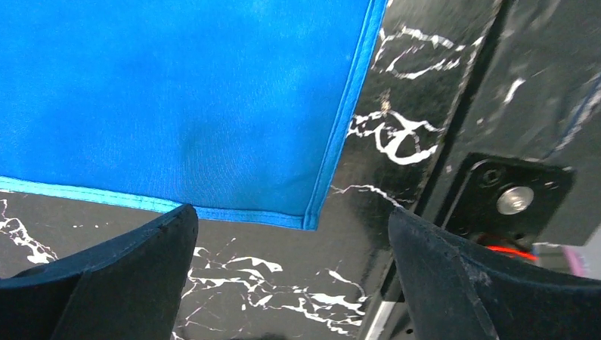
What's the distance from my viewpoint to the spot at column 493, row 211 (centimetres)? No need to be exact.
21cm
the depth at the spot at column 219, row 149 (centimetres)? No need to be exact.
17cm
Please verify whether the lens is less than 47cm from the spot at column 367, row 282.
Yes
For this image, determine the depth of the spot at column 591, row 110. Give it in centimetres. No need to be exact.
18cm
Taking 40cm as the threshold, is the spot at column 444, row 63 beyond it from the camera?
No
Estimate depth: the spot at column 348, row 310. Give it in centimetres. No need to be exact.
24cm
